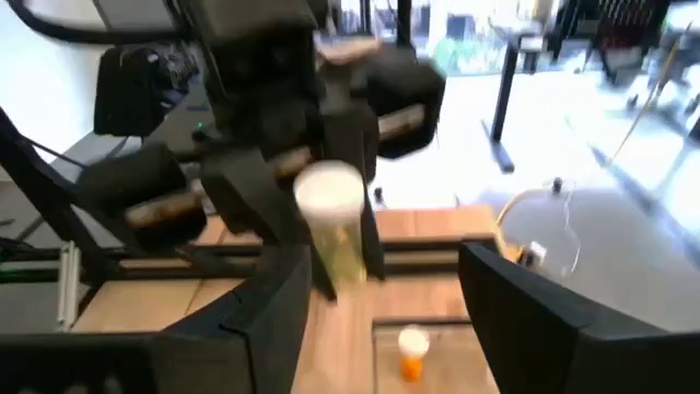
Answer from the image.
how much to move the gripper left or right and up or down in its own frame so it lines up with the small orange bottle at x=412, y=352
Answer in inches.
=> Right 1.5 inches / down 7.3 inches.
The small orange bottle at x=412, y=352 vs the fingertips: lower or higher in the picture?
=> Lower.
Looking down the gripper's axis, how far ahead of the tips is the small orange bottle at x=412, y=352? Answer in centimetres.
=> 15.1 centimetres.
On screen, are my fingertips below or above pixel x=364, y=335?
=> Above.
